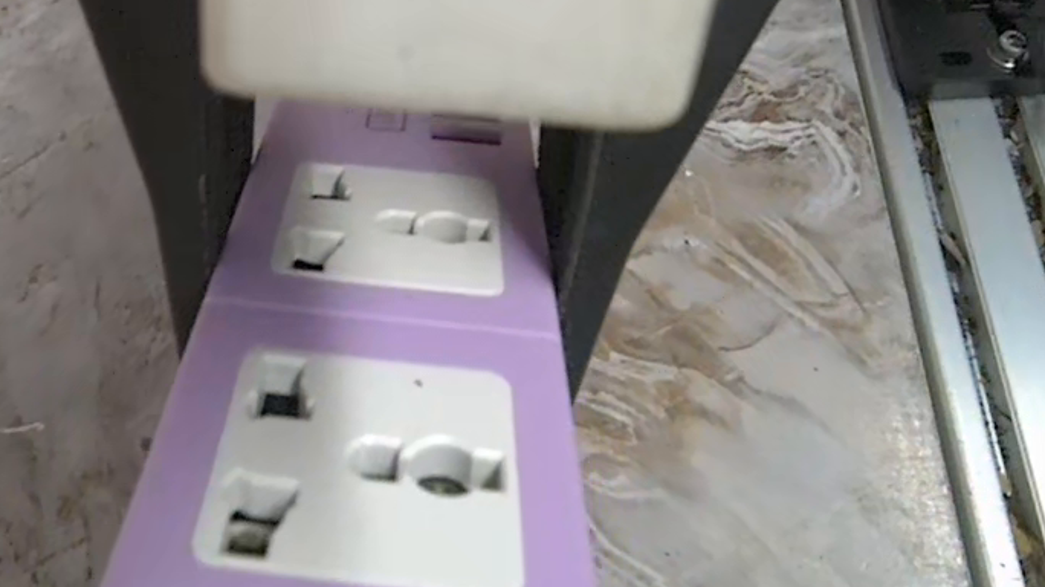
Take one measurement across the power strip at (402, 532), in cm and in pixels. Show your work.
Physical size ≈ 3.8 cm
Edges: (132, 502), (591, 553)
Apparent size = sqrt((591 - 132)^2 + (553 - 502)^2) = 462 px
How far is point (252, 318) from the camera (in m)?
0.11
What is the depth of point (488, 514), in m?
0.09
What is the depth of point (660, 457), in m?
0.33
